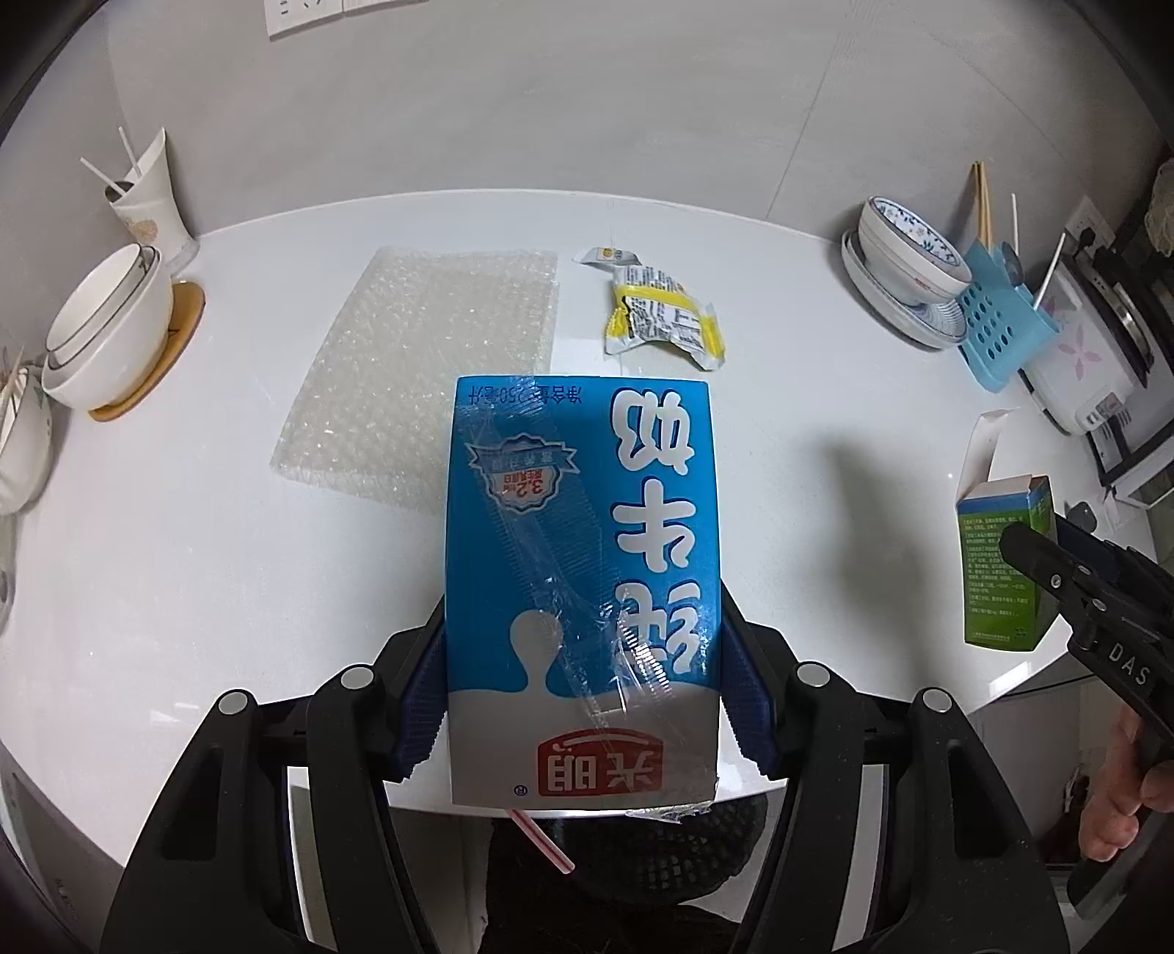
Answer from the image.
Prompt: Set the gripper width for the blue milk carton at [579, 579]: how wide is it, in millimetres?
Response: 60 mm

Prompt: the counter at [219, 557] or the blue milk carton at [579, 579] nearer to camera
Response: The blue milk carton

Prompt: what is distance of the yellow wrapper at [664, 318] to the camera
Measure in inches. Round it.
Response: 12 in

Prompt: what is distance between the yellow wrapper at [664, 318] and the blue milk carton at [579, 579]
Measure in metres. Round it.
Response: 0.26 m

